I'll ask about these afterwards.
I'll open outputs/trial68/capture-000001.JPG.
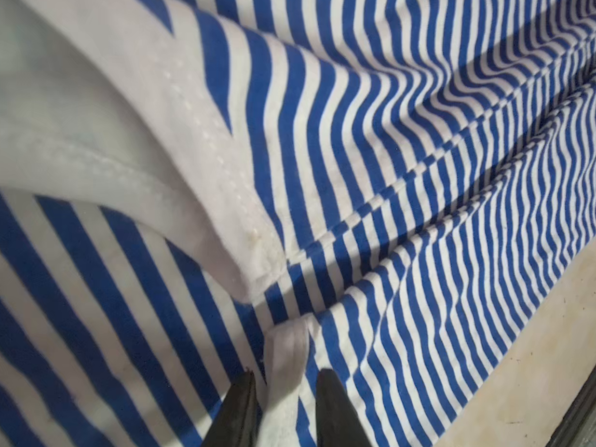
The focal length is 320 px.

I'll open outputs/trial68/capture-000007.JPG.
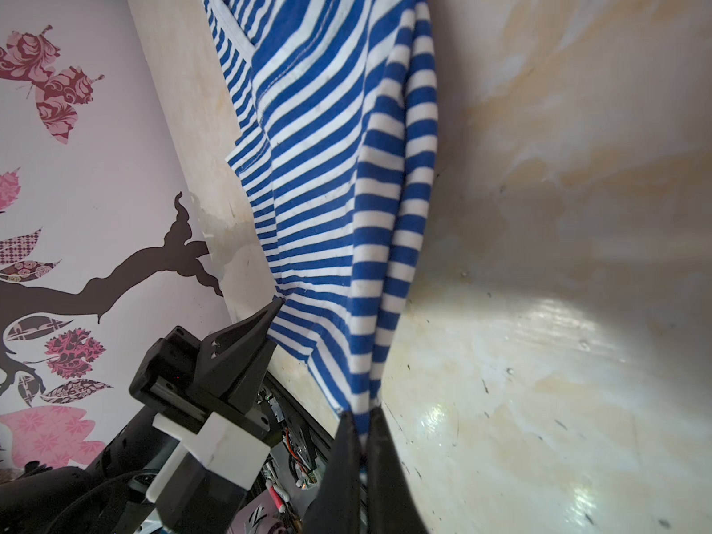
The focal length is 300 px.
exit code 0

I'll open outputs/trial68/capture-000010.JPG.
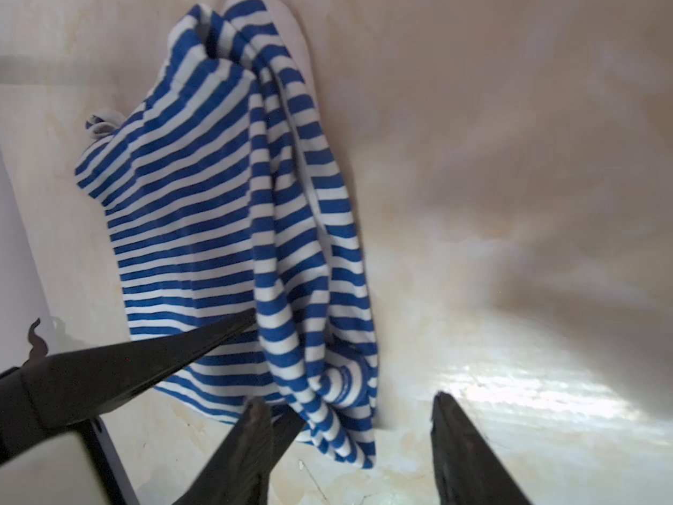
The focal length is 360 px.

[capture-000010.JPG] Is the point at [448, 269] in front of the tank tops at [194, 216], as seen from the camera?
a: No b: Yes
b: Yes
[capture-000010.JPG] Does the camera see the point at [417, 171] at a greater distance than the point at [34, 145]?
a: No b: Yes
a: No
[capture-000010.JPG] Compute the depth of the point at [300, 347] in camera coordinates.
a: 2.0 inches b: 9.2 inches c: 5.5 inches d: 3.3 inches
c: 5.5 inches
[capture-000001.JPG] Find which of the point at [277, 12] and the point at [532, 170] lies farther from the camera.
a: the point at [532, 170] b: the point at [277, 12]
a: the point at [532, 170]
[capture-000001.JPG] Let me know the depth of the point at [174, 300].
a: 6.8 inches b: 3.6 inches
b: 3.6 inches
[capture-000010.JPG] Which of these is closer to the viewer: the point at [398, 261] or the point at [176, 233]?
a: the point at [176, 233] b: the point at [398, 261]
b: the point at [398, 261]
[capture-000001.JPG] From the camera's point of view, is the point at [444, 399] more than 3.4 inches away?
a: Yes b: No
a: Yes
